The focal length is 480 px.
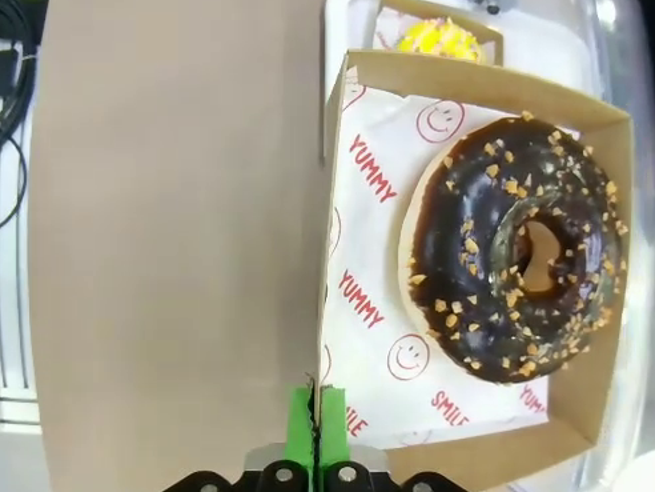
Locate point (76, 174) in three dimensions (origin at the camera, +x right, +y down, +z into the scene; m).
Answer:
(-0.208, -0.064, 0.363)

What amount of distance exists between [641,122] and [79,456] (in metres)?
0.548

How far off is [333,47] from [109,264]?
26.0 centimetres

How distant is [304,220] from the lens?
1.349ft

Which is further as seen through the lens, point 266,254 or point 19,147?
point 19,147

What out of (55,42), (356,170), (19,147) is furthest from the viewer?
(19,147)

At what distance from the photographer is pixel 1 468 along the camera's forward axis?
2.392 ft

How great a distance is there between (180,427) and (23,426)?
26.4cm

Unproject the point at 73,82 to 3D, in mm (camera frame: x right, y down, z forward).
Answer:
(-215, -145, 358)

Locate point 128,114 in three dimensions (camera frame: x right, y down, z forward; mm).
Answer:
(-165, -113, 372)

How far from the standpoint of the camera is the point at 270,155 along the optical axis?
0.403 m

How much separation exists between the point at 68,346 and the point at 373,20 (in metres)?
0.393

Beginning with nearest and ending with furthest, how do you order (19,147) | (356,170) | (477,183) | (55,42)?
(477,183) < (356,170) < (55,42) < (19,147)

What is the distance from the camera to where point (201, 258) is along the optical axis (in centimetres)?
39.1

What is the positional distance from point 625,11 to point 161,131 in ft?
1.279

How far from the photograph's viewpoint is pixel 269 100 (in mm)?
401

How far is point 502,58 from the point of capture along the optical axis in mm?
420

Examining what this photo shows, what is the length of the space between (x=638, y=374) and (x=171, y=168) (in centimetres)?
41.1

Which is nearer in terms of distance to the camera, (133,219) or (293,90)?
(133,219)

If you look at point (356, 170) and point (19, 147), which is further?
point (19, 147)

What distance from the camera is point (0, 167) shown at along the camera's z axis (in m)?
0.465

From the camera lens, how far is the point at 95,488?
0.370 m

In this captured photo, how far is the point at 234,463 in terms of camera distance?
1.318 feet
